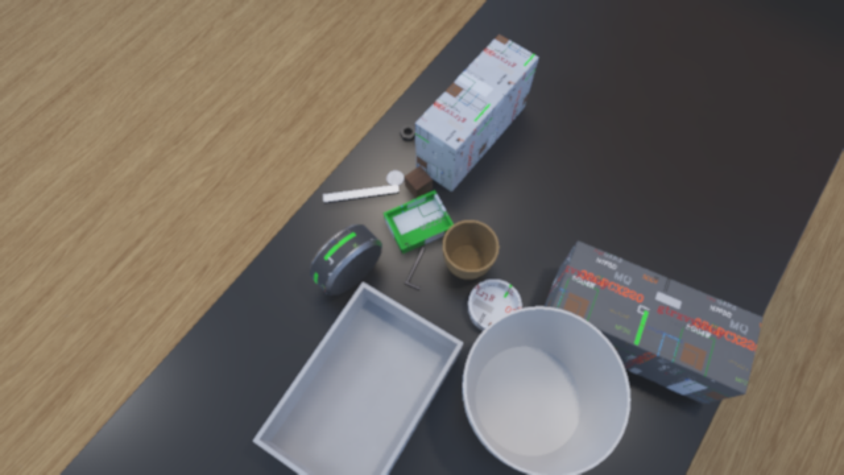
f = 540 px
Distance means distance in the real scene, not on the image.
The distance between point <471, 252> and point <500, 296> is 6.5 cm.
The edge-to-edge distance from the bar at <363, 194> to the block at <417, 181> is 0.9 cm.
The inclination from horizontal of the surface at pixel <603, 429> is 81°.
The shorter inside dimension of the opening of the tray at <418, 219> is 4.9 cm.
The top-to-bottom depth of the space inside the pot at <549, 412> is 9.5 cm.
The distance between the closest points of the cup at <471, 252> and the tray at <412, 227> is 1.6 cm.
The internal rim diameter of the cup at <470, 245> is 5.9 cm.
